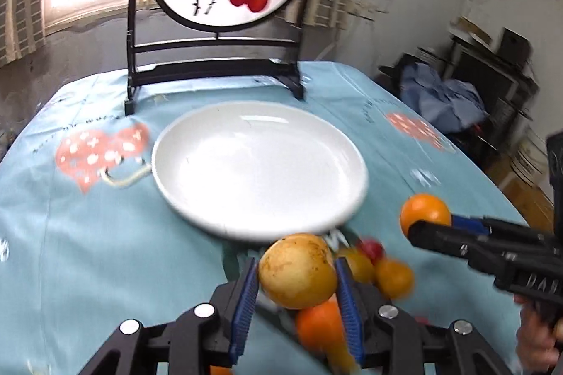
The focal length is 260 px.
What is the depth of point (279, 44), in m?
0.467
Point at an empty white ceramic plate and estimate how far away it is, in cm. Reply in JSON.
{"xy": [260, 168], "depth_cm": 31.2}
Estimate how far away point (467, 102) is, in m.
0.987
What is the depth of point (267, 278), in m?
0.107
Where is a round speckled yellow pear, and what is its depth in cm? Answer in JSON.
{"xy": [297, 272], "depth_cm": 10.4}
